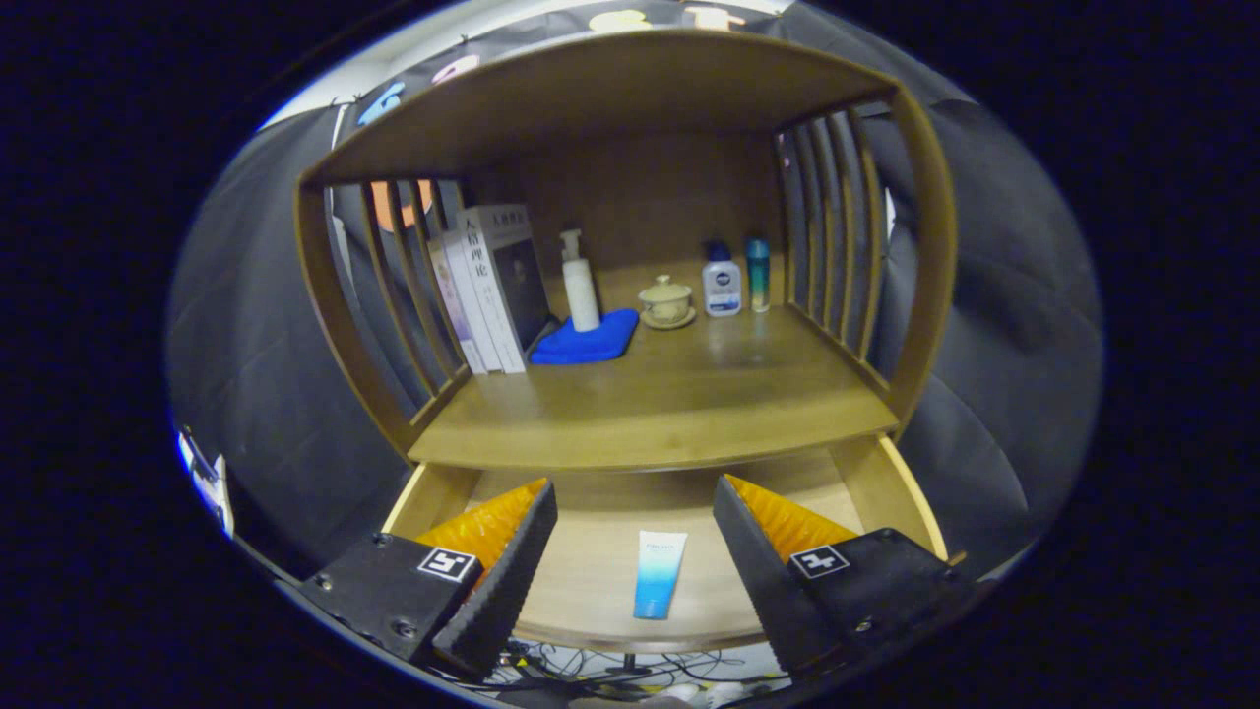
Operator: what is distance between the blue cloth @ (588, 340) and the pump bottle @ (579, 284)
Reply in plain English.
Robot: distance from the blue cloth to the pump bottle is roughly 0.114 m
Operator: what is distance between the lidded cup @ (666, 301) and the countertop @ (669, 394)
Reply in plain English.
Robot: distance from the lidded cup to the countertop is roughly 0.183 m
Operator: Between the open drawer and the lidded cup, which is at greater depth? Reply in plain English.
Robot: Seen from the camera, of the open drawer and the lidded cup the further one is the lidded cup.
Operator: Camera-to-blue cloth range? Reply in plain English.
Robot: Judging by eye, the blue cloth is 0.448 m from the camera.
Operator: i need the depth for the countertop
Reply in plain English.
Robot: The camera depth at the countertop is 0.338 m.
